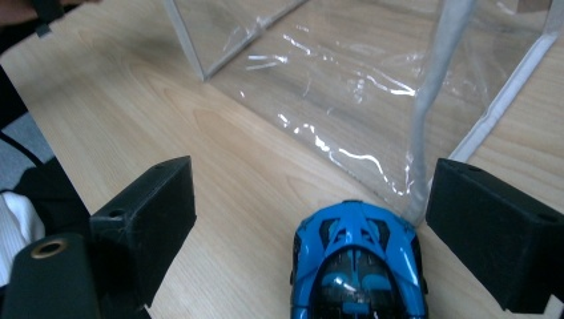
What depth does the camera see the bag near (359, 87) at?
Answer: 25.0 cm.
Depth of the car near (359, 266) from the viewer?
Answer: 14.8 cm.
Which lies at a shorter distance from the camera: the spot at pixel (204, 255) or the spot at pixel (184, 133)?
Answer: The spot at pixel (204, 255).
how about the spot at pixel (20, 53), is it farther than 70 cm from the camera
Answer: Nope.
